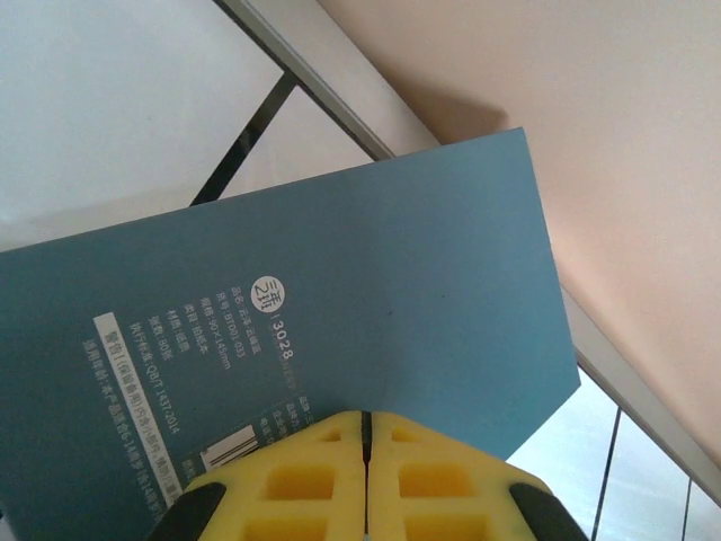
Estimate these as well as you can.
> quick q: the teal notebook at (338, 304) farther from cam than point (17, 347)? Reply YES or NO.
YES
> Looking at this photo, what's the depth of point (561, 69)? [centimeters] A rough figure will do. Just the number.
11
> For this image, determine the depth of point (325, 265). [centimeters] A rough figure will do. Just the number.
9
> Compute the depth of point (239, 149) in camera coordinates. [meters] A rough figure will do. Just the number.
0.10
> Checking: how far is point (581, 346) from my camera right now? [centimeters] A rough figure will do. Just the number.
19
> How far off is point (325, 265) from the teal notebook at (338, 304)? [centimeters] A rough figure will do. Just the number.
1
